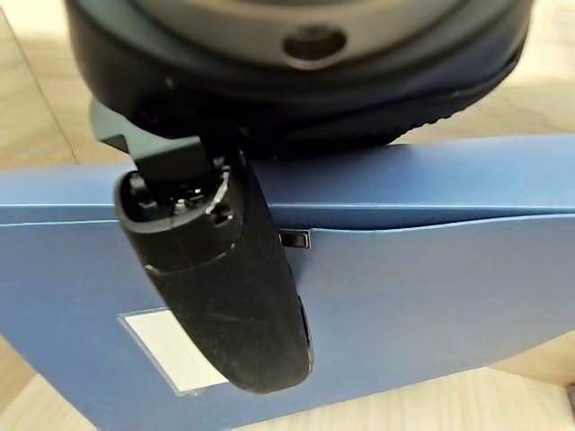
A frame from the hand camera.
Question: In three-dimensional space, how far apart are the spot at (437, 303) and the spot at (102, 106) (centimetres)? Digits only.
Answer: 12.3

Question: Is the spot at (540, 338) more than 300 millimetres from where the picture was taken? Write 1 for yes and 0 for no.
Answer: 0

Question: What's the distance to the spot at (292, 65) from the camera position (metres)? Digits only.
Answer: 0.055

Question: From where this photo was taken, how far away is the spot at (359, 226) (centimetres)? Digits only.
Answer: 7.2

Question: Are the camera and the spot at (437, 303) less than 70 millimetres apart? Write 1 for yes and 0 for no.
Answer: 0

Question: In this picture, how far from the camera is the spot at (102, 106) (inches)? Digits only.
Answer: 2.6

